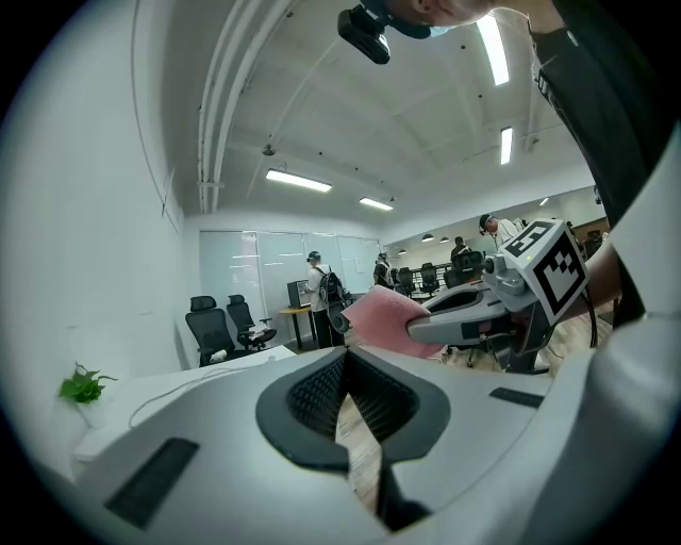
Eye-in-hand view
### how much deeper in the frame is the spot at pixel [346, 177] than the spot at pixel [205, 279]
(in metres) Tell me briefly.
Looks like 1.21 m.

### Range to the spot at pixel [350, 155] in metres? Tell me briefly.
About 3.15 m from the camera.

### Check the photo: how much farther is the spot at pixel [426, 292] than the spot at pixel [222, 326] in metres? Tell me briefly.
Close to 2.69 m.

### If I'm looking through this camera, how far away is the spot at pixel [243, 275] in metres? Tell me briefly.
Roughly 2.79 m from the viewpoint.

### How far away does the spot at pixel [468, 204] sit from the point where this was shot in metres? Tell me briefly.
Estimated at 3.88 m.

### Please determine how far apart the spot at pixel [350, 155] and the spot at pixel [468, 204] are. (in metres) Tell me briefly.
It's about 3.69 m.

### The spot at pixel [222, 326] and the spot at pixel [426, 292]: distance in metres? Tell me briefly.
My estimate is 4.79 m.

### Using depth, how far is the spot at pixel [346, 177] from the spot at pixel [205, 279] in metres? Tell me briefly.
approx 3.65 m

